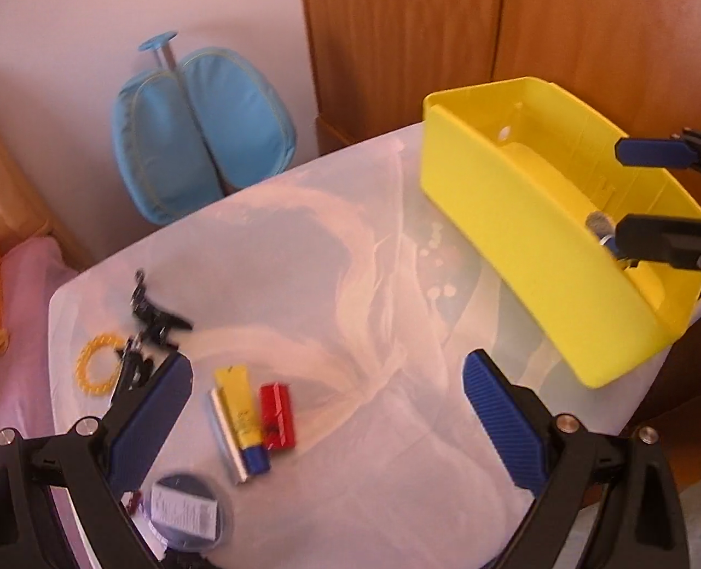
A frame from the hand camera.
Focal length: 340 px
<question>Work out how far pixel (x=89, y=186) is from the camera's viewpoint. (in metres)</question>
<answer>about 0.858 metres</answer>
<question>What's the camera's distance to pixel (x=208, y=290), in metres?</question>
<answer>about 0.335 metres</answer>
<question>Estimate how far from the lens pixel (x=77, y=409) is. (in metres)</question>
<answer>about 0.257 metres</answer>
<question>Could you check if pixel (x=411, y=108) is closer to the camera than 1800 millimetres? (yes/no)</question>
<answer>yes</answer>
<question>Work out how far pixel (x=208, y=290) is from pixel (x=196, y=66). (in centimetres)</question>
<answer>about 57.4 centimetres</answer>
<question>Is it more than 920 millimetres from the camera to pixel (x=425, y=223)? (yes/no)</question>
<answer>no</answer>
